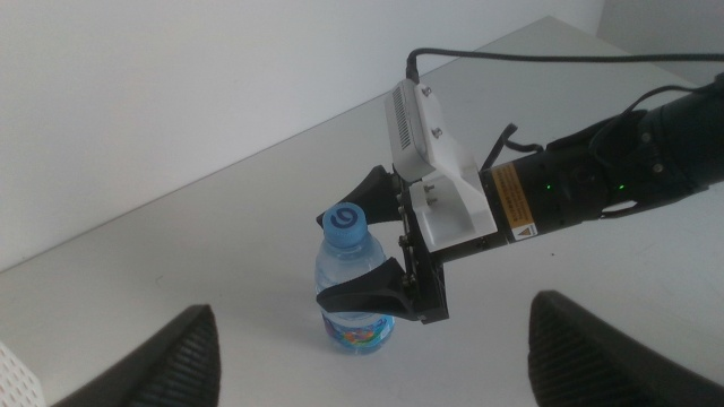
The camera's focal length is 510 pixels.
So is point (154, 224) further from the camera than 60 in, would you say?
no
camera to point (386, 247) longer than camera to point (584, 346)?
yes
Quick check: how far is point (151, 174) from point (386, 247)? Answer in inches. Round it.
12 in
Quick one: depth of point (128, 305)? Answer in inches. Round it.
21 in
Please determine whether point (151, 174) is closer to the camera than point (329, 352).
no
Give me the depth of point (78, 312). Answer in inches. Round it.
21 in
